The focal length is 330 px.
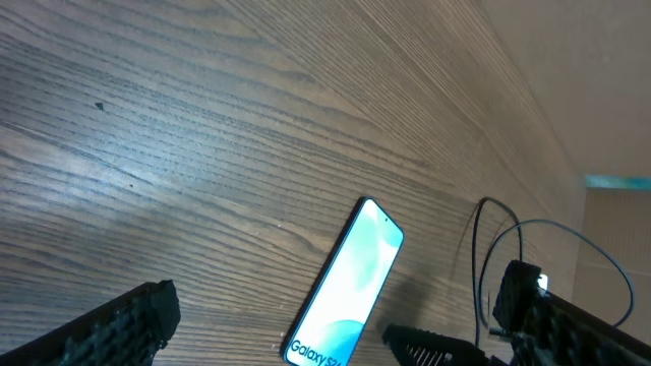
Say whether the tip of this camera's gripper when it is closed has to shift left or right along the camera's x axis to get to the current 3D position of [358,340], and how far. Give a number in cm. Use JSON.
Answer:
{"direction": "right", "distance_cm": 3.1}

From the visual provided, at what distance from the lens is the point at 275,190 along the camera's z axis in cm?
25.4

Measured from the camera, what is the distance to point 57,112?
167mm

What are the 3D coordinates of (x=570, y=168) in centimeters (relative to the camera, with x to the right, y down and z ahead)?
(59.8, -3.8, 80.2)

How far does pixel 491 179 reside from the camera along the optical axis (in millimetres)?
509

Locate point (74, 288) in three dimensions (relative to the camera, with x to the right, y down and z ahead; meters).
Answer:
(-0.134, 0.056, 0.174)

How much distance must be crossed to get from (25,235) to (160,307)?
12.7cm

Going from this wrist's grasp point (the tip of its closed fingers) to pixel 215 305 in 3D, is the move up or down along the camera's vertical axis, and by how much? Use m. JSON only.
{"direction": "down", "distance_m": 0.050}

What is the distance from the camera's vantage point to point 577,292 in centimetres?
86.4

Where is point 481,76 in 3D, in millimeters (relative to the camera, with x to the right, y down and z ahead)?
(225, -155, 475)

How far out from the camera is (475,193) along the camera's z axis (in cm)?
47.4

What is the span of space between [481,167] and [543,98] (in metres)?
0.265

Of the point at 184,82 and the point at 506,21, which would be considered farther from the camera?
the point at 506,21

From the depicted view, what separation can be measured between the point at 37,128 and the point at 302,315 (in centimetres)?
21.2

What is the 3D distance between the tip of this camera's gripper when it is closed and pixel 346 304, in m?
0.216

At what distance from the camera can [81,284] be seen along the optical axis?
0.176 metres

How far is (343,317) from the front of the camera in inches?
11.59

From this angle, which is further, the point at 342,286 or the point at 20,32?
the point at 342,286

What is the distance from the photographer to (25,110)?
160 mm

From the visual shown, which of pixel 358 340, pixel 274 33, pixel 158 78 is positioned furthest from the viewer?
pixel 358 340

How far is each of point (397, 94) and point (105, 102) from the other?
26.4 centimetres

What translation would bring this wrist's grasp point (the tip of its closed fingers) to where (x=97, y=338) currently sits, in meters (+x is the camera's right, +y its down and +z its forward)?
(-0.045, -0.003, -0.029)

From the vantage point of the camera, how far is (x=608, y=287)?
0.824 meters

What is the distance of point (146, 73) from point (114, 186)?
0.225ft

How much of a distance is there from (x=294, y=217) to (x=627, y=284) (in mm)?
948

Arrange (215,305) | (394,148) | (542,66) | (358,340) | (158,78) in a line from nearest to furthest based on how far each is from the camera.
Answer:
(158,78), (215,305), (358,340), (394,148), (542,66)

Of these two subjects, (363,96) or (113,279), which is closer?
(113,279)
